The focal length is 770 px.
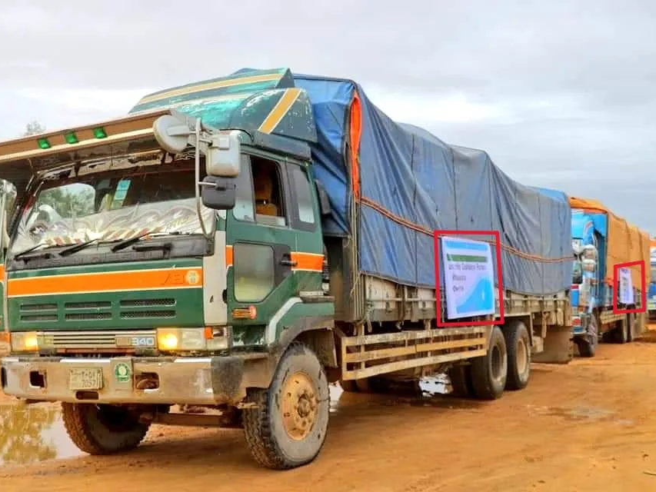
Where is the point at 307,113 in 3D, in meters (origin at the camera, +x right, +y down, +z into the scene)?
(-0.18, -1.16, 6.72)

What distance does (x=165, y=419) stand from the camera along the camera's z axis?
635cm

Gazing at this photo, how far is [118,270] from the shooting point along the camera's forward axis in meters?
5.62

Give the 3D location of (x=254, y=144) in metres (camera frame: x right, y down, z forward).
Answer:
(-0.57, -0.80, 6.01)

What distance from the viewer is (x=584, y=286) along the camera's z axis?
16251 millimetres

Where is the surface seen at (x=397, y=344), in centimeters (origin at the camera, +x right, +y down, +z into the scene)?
(72, 100, 786)

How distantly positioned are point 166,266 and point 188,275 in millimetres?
191

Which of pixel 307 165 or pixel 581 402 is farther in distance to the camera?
pixel 581 402

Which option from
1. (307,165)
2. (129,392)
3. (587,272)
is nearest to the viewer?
(129,392)

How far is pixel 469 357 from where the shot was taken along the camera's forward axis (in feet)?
31.6

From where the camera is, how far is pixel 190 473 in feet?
20.5

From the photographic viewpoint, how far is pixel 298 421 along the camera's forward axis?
6.23 m

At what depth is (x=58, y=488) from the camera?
228 inches

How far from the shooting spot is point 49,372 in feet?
19.2

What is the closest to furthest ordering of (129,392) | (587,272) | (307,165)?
(129,392)
(307,165)
(587,272)

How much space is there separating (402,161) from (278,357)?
302 cm

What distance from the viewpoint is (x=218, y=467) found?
6.48m

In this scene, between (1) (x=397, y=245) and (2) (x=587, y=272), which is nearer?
(1) (x=397, y=245)

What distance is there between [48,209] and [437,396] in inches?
260

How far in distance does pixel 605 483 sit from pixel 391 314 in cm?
264

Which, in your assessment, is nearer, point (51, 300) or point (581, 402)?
point (51, 300)

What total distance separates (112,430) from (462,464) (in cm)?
322

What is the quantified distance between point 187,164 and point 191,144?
18.2 inches
